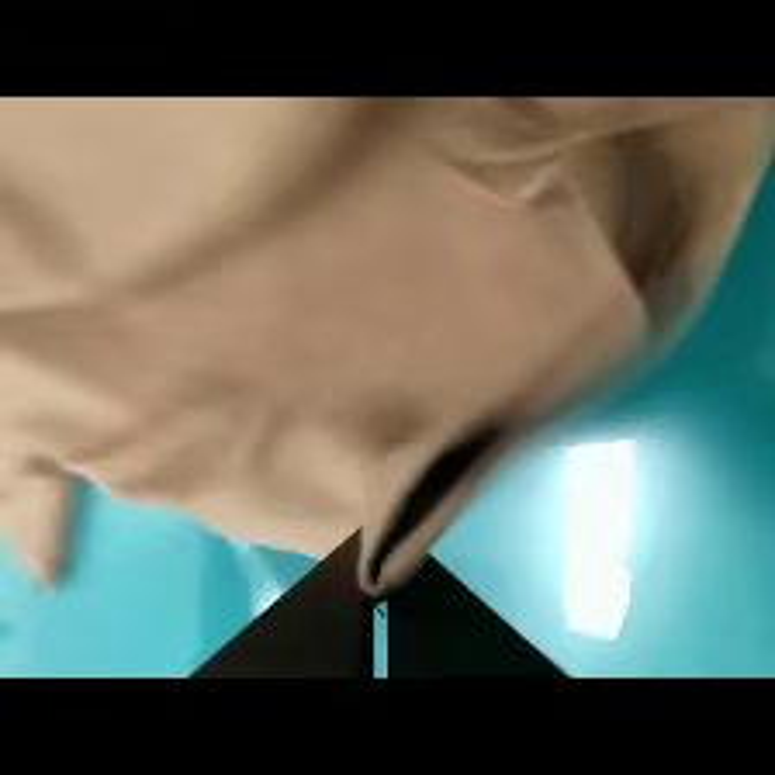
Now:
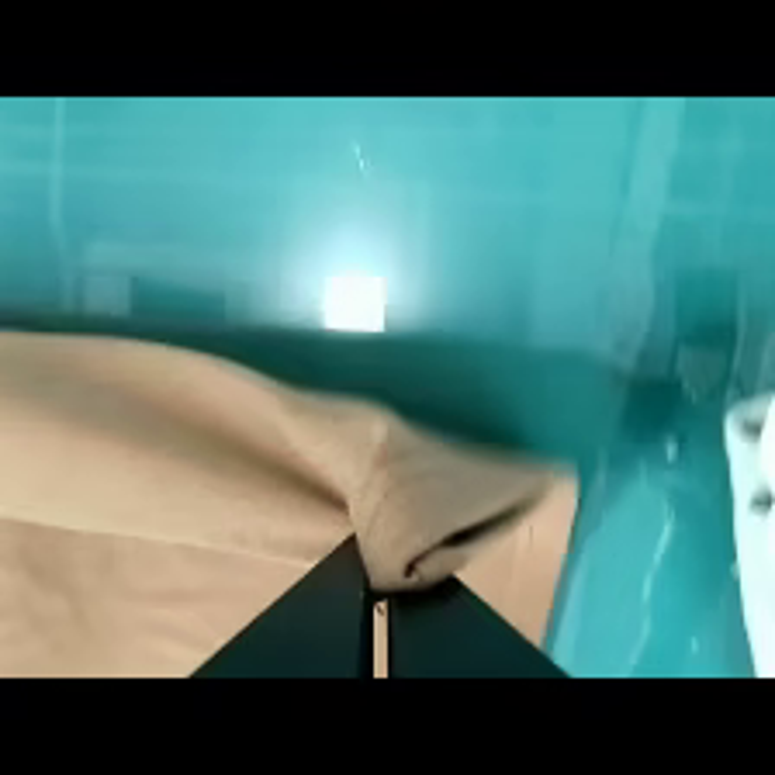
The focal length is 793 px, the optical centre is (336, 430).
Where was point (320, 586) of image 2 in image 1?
on the gripper
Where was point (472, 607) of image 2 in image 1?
on the gripper
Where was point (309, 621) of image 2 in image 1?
on the gripper
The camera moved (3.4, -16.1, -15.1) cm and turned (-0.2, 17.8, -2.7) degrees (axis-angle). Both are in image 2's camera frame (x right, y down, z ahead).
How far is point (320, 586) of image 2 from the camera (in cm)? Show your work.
Match in image 1: it moves with the camera, so can't triangulate
Depth ≈ 13.5 cm
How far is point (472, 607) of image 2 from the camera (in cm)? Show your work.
Match in image 1: it moves with the camera, so can't triangulate
Depth ≈ 13.0 cm
